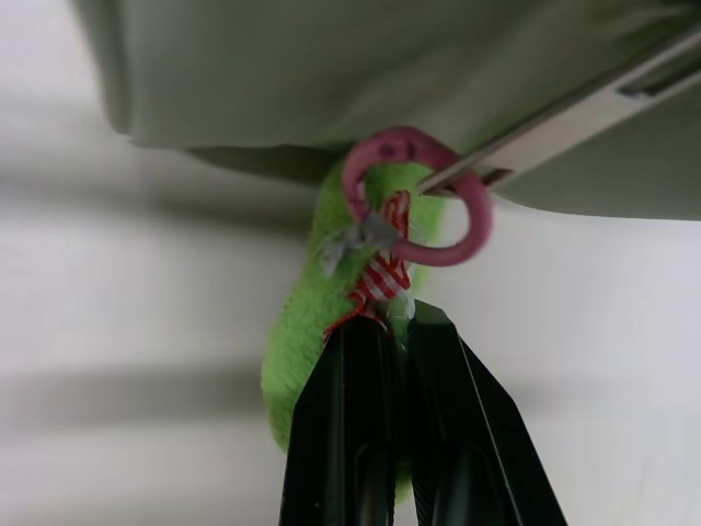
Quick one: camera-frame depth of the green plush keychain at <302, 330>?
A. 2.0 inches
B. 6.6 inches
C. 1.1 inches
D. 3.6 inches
D.
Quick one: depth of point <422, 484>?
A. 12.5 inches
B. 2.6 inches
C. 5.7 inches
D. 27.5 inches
B.
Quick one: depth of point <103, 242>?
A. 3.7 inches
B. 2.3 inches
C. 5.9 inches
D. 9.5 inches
A.
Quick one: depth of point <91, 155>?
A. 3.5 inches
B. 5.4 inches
A.
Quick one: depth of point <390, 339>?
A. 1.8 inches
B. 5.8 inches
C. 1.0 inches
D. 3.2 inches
D.
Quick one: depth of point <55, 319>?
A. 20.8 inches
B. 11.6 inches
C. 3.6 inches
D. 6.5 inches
C.
